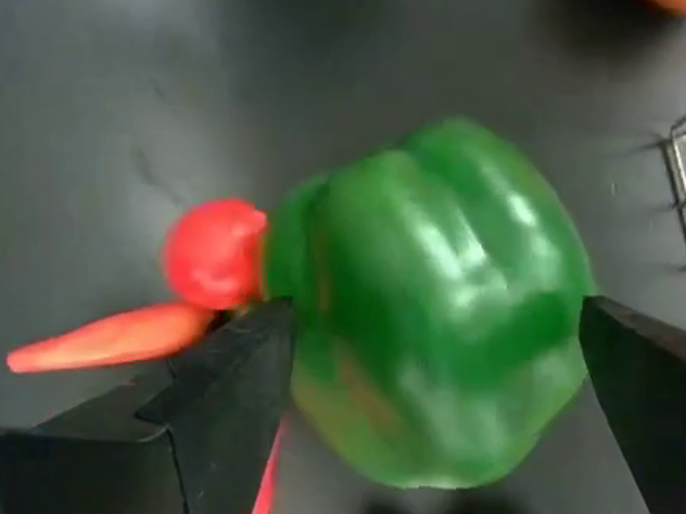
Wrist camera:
The depth of the small red tomato at (x=214, y=238) is 14.0 centimetres.
The depth of the green pepper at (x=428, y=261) is 10.4 centimetres.
The vertical component of the small red tomato at (x=214, y=238)'s offset from the gripper axis, in the wrist image, is 0.6 centimetres up.
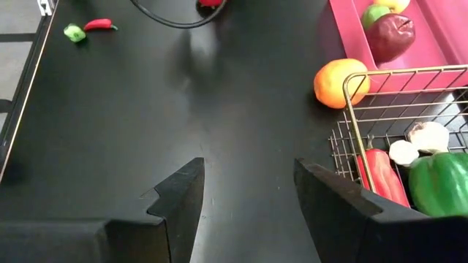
The depth of the green pepper is 27.7 centimetres.
The vertical component of the green pepper's offset from the gripper axis, in the wrist image, is 8.6 centimetres down.
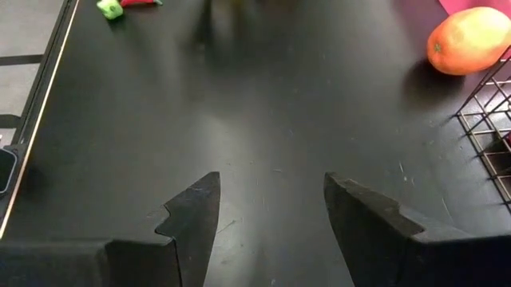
The depth of the round orange toy fruit is 26.9 centimetres.
The vertical component of the round orange toy fruit's offset from the gripper axis, in the wrist image, is 5.8 centimetres up.
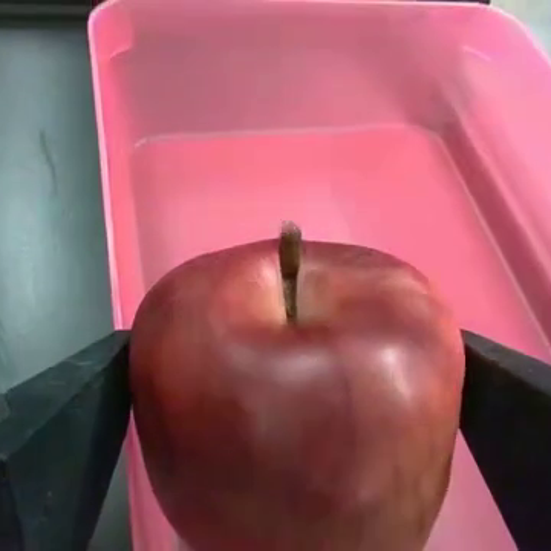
The depth of the dark red apple is 7.7 centimetres.
The vertical component of the dark red apple's offset from the gripper axis, in the wrist image, is 1.7 centimetres up.
